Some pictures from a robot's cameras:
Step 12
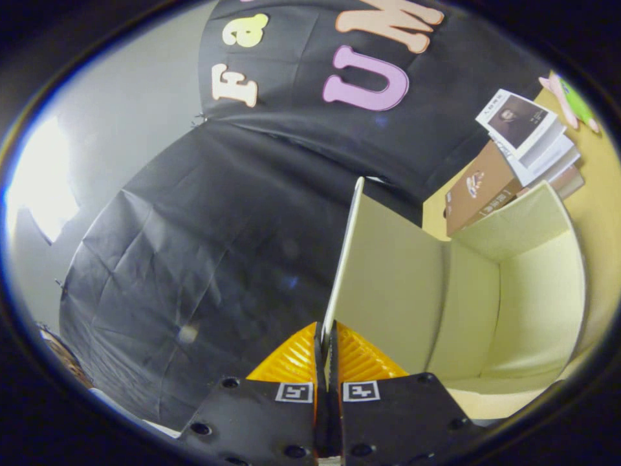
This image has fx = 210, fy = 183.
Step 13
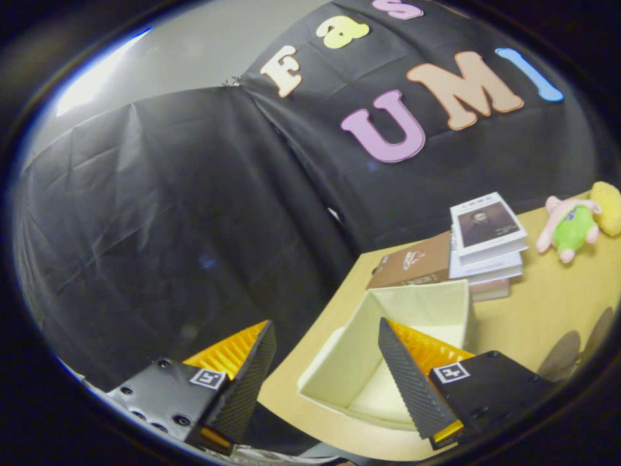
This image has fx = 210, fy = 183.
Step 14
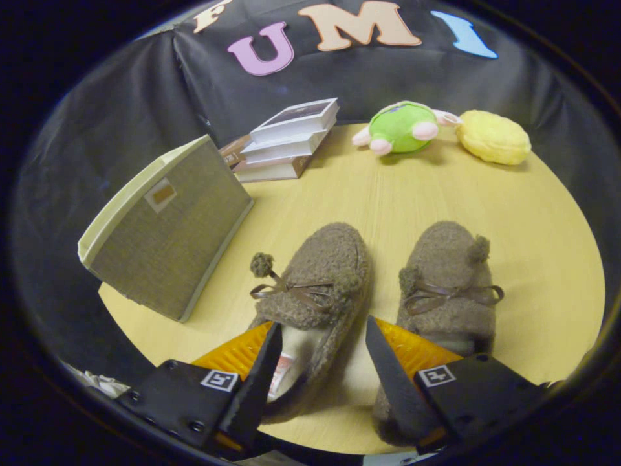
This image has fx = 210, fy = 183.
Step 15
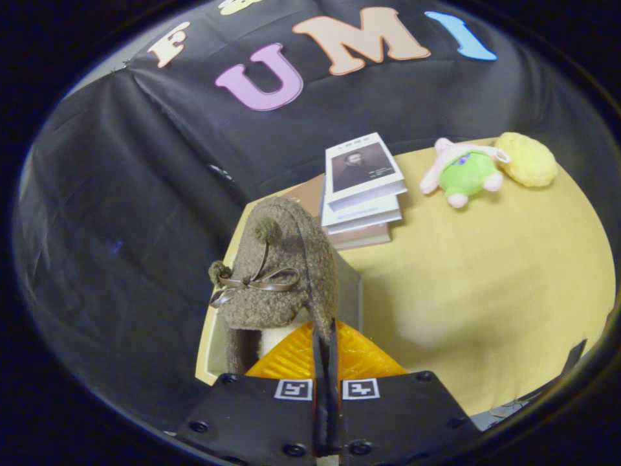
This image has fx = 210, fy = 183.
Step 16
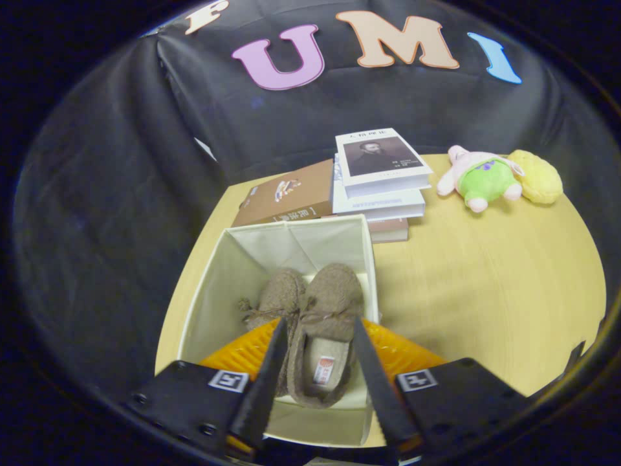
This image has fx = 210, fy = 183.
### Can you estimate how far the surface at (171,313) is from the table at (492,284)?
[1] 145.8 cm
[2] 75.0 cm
2

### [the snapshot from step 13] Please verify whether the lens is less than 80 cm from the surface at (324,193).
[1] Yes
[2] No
2

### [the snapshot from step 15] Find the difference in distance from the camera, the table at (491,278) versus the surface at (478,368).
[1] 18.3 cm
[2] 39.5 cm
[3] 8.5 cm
3

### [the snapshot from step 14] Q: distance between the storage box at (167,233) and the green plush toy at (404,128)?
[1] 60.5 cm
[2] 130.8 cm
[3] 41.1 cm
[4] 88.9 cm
3

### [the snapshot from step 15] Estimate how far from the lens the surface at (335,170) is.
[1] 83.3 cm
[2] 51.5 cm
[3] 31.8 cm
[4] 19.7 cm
2

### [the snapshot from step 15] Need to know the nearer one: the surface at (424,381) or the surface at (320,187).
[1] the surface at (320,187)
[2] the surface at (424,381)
2

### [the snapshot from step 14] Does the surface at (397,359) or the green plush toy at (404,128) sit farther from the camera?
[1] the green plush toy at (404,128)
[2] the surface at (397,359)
1

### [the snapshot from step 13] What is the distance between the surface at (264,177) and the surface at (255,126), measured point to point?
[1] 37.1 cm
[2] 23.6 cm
1

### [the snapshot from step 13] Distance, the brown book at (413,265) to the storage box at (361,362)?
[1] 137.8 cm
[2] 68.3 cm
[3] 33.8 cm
3

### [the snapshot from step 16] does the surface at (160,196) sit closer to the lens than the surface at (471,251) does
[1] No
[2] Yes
1

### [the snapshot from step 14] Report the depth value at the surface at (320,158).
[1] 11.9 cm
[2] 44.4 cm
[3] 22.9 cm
2

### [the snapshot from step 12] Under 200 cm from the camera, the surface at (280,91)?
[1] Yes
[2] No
1

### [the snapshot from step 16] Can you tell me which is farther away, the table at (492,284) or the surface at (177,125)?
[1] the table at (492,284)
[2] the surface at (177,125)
2

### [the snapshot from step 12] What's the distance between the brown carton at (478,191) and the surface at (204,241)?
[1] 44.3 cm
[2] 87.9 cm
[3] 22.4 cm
2

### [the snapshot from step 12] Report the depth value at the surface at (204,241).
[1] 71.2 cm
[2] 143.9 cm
1

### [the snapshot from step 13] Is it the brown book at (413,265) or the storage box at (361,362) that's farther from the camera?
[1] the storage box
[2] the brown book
2

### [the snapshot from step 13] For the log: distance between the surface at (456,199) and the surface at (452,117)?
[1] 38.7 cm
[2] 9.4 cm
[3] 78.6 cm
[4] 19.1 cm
1

